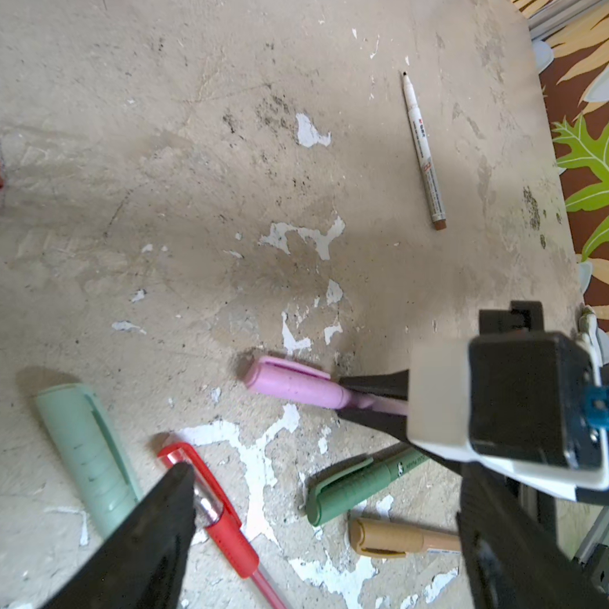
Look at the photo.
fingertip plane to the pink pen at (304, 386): 89 mm.
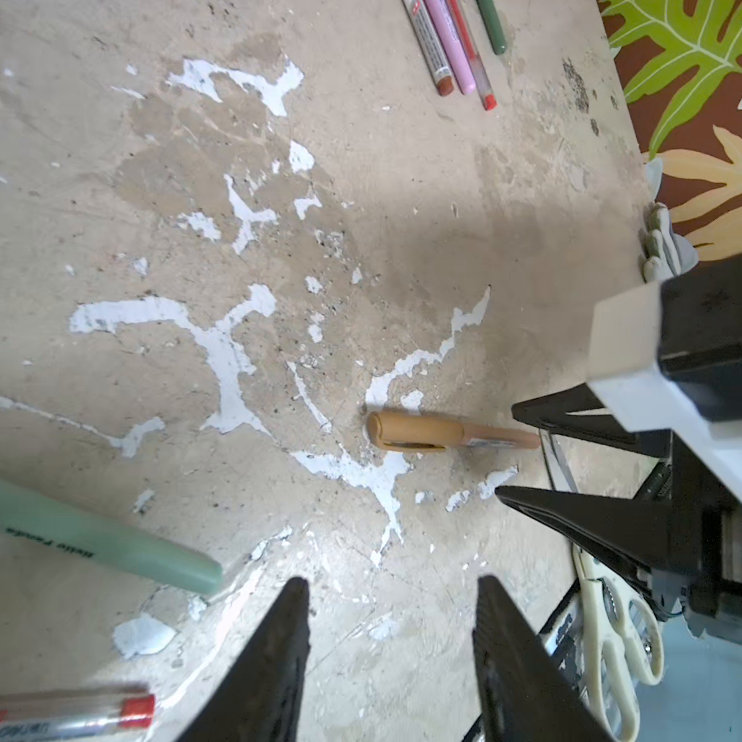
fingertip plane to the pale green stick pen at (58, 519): 24 mm.
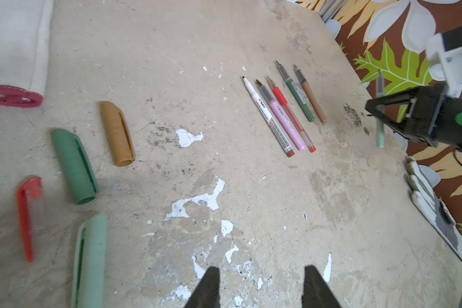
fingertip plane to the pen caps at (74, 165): 87 mm.
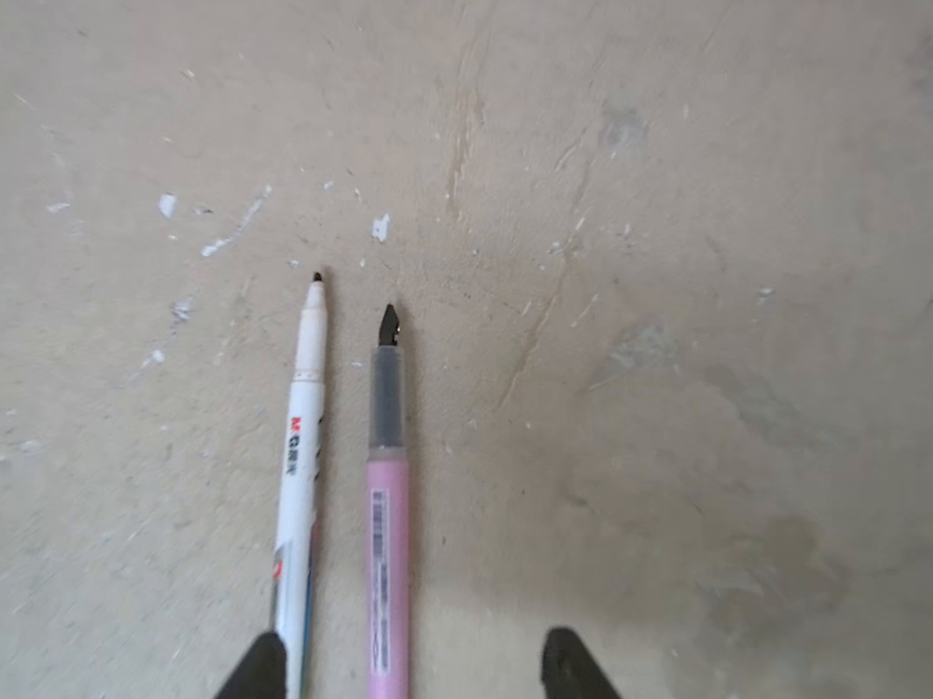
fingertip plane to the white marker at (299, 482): 65 mm.
